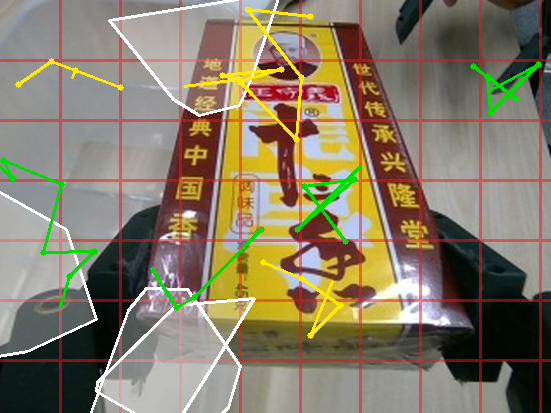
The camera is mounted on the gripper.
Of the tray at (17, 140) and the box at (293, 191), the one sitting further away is the tray.
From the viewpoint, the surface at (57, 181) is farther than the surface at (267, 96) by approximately fifteen centimetres.
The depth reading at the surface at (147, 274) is six centimetres.
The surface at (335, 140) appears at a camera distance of nine centimetres.
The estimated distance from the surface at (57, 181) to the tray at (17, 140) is four centimetres.
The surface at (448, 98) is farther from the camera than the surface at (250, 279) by twenty-six centimetres.
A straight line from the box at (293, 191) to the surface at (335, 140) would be two centimetres long.
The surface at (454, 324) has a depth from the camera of six centimetres.
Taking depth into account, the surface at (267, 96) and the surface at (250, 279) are five centimetres apart.
